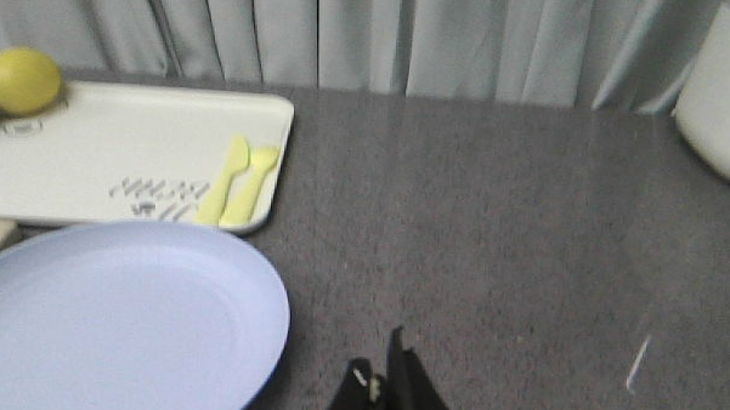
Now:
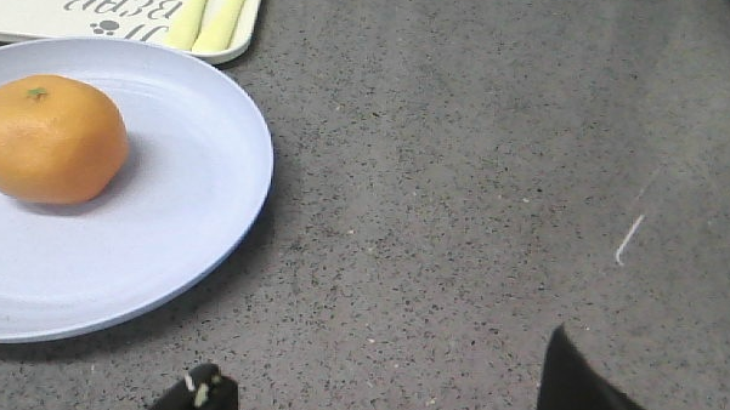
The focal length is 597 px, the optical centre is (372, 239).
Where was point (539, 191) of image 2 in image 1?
[532, 330]
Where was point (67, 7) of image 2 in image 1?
[112, 194]
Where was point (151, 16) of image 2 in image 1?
[183, 196]
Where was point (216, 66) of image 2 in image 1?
[240, 236]
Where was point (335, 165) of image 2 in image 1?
[345, 315]
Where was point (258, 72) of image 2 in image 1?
[275, 238]
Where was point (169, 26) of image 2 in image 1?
[198, 204]
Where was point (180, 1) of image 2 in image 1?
[207, 183]
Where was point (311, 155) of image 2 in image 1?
[323, 307]
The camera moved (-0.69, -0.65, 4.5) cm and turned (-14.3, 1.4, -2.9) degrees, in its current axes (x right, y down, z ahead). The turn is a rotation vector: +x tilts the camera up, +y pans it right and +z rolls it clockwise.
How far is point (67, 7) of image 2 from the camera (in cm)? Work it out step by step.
Match in image 1: (112, 194)
Lens distortion: small
With the camera's turn undone = (112, 194) rotated by (14.3, -1.4, 2.9) degrees = (86, 22)
Shift in x = 86 - 67 = 19 px
Pixels from centre = 86 - 372 = -286 px
Depth = (focal length * move right - pixels from centre * move ahead) / shift = (597 * (-0.69) - (-286) * 4.5) / 19 = (-411.93 - (-1287)) / 19 = 875.07 / 19 = 46.1 cm
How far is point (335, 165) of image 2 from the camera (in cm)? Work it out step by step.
Match in image 1: (345, 315)
Lens distortion: small
With the camera's turn undone = (345, 315) rotated by (14.3, -1.4, 2.9) degrees = (330, 163)
Shift in x = 330 - 335 = -5 px, too small to triangulate
Depth ~ 39.3 cm
